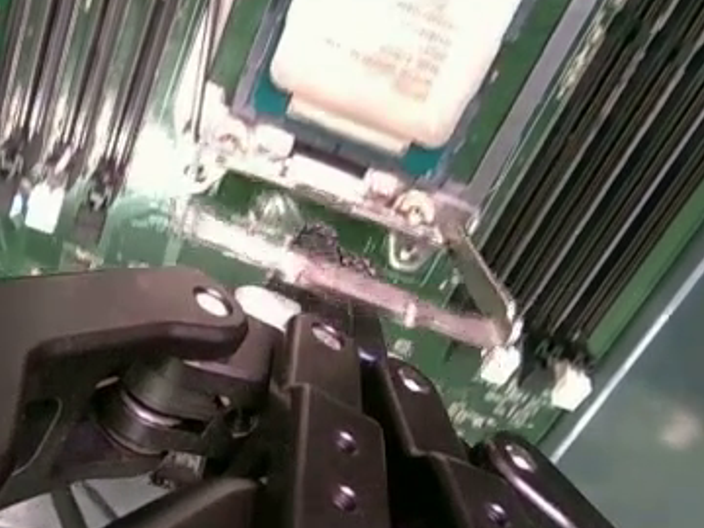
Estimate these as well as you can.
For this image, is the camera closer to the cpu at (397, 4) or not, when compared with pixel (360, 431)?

No

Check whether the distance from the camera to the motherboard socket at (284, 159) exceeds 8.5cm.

Yes

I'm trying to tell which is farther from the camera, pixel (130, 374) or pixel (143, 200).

Pixel (143, 200)

